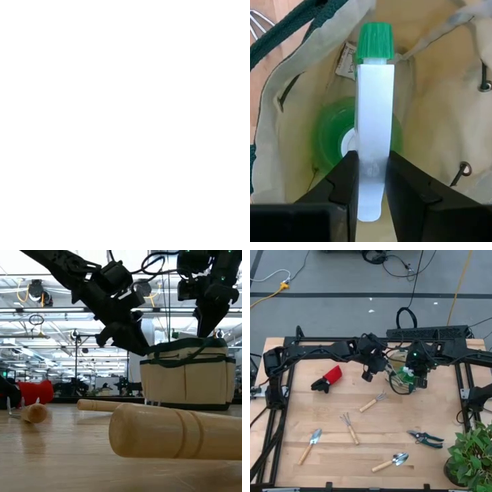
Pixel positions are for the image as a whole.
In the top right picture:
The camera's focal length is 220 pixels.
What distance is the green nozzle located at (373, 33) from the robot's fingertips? My estimate: 58 millimeters.
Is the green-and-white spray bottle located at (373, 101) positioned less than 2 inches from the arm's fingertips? yep
